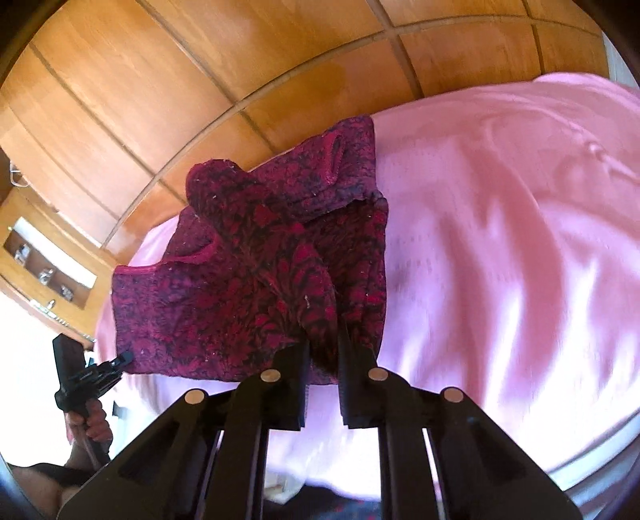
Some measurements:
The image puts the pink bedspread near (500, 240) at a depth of 175 mm.
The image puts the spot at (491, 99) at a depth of 267 mm.
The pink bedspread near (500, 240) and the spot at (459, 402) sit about 172 mm from each other.
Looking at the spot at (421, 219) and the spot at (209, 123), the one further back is the spot at (209, 123).
